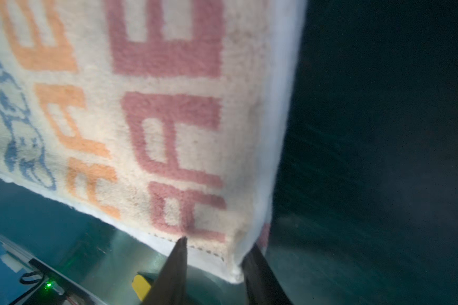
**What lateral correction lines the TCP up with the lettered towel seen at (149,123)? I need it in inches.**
left by 0.9 inches

